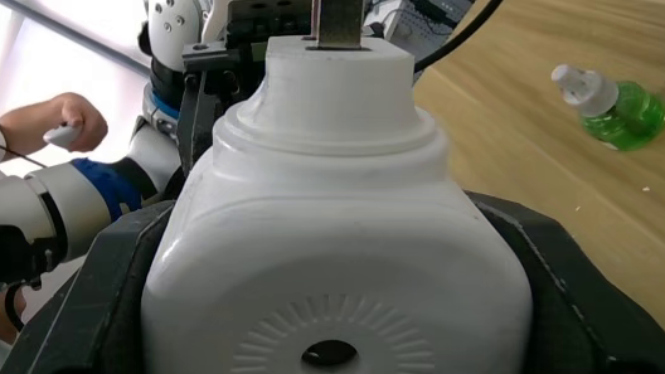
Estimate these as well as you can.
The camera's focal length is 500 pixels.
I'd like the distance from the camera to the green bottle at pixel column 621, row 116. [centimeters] approximately 34.6cm
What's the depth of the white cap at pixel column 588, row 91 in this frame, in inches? approximately 13.4in
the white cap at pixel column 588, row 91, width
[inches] approximately 1.1in
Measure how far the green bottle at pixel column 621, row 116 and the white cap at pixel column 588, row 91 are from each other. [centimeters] approximately 3.2cm
